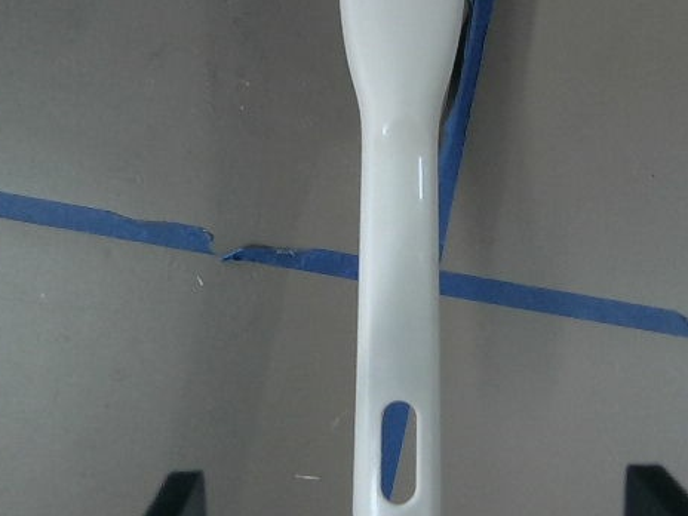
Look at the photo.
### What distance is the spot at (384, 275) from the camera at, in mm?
Around 194 millimeters.

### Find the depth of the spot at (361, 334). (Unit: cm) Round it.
Looks like 20 centimeters.

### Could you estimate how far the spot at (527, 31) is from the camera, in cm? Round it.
About 25 centimeters.

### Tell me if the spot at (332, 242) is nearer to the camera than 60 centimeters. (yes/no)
yes

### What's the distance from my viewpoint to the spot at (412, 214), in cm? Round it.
I'd estimate 20 centimeters.

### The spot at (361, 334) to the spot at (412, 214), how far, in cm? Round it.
Roughly 4 centimeters in a straight line.

